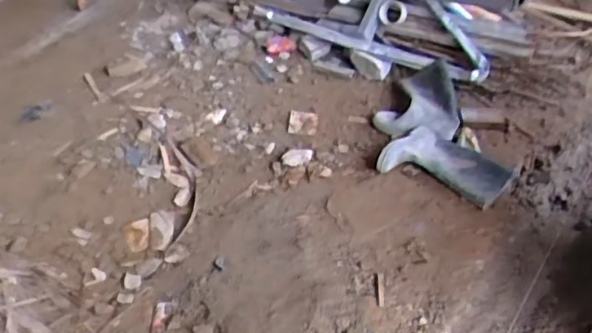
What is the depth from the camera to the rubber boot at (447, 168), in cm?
191.2
